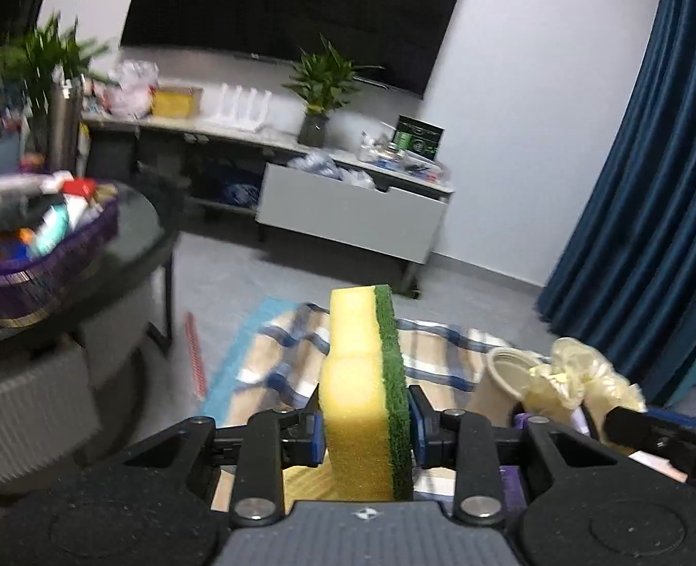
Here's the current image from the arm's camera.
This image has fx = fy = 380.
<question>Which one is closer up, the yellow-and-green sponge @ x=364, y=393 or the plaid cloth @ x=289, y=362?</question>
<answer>The yellow-and-green sponge</answer>
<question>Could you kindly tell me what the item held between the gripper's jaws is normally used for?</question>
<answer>It is a sponge, normally used for scrubbing and washing dishes or surfaces.</answer>
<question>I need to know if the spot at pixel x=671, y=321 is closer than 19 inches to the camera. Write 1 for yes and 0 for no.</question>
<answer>0</answer>
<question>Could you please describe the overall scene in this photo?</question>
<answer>This is an indoor room with a gripper in the foreground and a checked cloth spread out beyond it. Against the far wall, a long cabinet holds assorted items beneath a dark screen. A dark round table stands on the left, and a blue curtain hangs on the right.</answer>
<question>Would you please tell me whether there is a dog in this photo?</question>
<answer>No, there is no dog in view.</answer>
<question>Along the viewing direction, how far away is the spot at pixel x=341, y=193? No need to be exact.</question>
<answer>Approx. 49 inches</answer>
